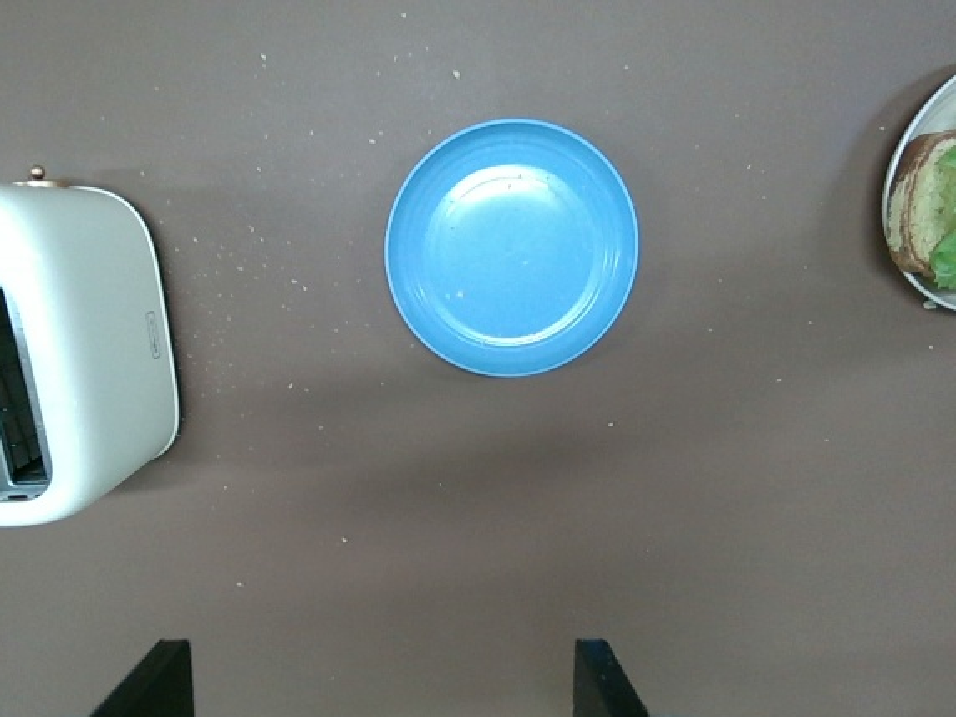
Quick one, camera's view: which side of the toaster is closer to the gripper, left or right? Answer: right
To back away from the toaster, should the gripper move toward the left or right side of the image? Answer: right
